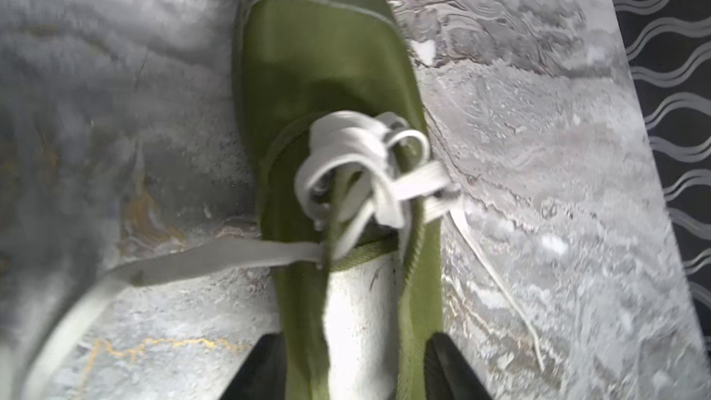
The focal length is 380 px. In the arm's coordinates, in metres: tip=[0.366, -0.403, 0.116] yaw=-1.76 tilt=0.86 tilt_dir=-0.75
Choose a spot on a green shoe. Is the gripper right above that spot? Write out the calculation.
Green shoe: pixel (322, 56)
Spot straight below the gripper: (245, 303)
Offset right in the picture ≈ 0.017 m
Offset up in the picture ≈ 0.104 m
Picture right, in the arm's axes = (cos(yaw), sin(yaw)) = (cos(-1.76), sin(-1.76)) = (-0.188, -0.982)
Picture up, in the arm's axes = (-sin(yaw), cos(yaw)) = (0.982, -0.188)
Move = offset right × picture right + offset up × picture up = 0.017 × (-0.188, -0.982) + 0.104 × (0.982, -0.188) = (0.099, -0.036) m
New position = tip + move = (0.366, -0.403) + (0.099, -0.036) = (0.465, -0.439) m
Distance to move = √(0.099² + (-0.036)²) = 0.105 m
Lined up (within 0.02 m)? 0.105 ≥ 0.02, so no
